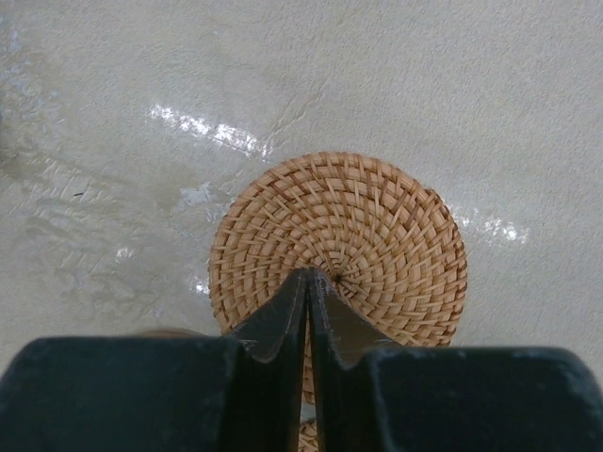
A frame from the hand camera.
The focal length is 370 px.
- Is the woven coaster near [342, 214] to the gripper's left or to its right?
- right
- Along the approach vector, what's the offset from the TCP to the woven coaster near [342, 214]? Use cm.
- roughly 1.9 centimeters
